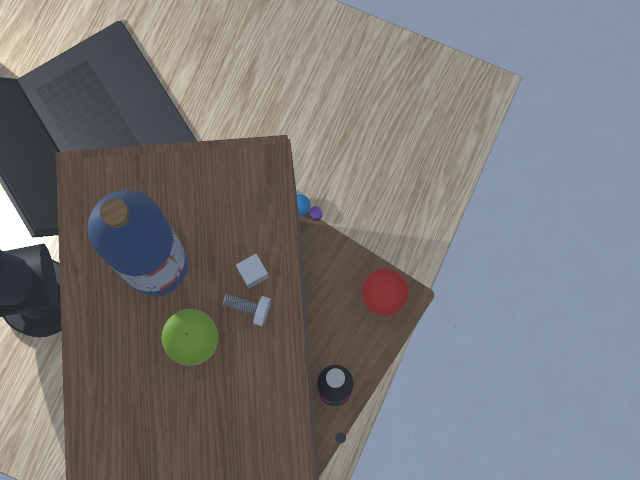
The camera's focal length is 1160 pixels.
How much more distant than the block at (252, 271) is the bottle at (335, 385)? Answer in feet. -> 1.0 ft.
If you measured from the camera, would pixel (595, 449) or the laptop at (78, 115) be closer? -> The laptop at (78, 115).
What's the distance between the laptop at (78, 115) and the bottle at (335, 385)? Answer in feet. -> 2.4 ft.
How far from the camera would you say pixel (624, 431) is? Answer in feet. -> 8.9 ft.
Guess how far pixel (35, 183) is from the lens. Answer in feet. -> 6.6 ft.
Quick one: depth of pixel (274, 34)? Answer in feet. -> 7.2 ft.
Which is the more distant of pixel (70, 469) and pixel (33, 101)? -> Pixel (33, 101).
What distance is pixel (167, 315) from the camera at? Answer in feet. -> 5.1 ft.
